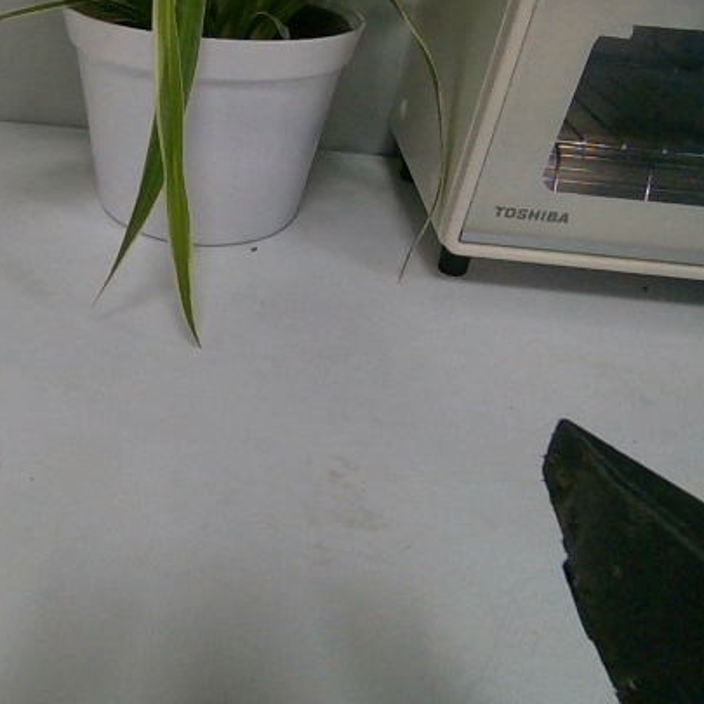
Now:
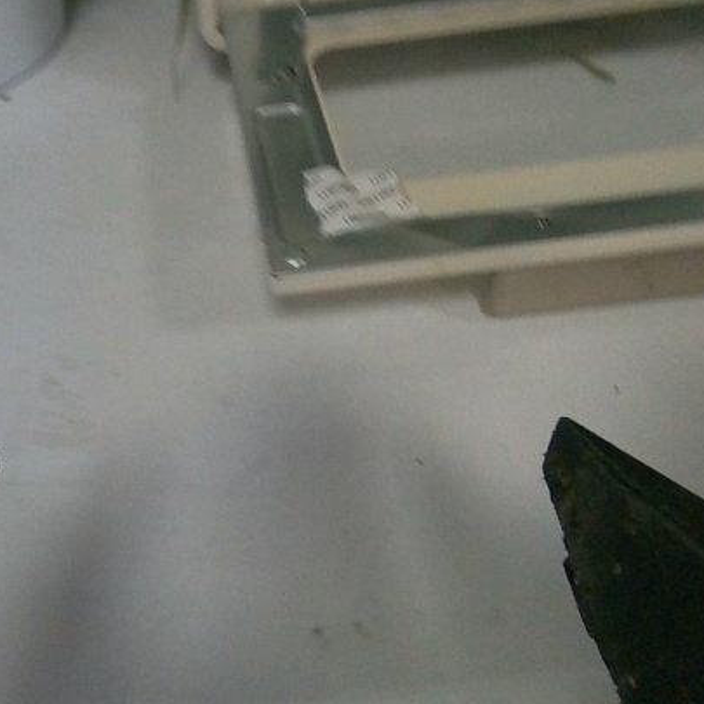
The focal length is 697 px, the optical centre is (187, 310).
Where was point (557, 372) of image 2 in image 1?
out of view
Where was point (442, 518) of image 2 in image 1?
hidden
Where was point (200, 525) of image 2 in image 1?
[488, 614]
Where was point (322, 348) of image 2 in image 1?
hidden
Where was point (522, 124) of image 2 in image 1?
[700, 364]
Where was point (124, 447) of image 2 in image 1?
[410, 539]
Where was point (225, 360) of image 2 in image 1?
[482, 490]
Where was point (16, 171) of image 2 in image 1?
[274, 306]
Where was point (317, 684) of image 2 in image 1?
out of view
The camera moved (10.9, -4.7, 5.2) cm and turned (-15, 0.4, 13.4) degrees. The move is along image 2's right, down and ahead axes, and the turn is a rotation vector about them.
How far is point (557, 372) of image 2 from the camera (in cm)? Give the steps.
Match in image 1: out of view, so can't triangulate
Estimated depth: about 21.7 cm
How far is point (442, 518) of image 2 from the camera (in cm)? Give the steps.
Match in image 1: hidden, so can't triangulate
Estimated depth: about 19.1 cm
